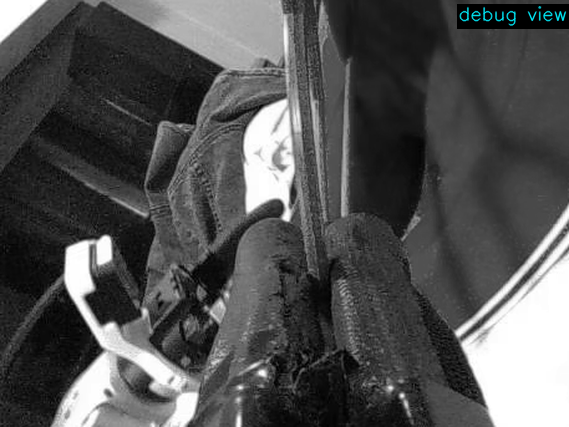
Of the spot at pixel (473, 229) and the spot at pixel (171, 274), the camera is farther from the spot at pixel (171, 274).
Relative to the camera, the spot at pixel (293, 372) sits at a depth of 6.1 cm.
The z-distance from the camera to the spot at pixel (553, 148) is 21.6 cm.
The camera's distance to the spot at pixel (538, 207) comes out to 22.1 cm.
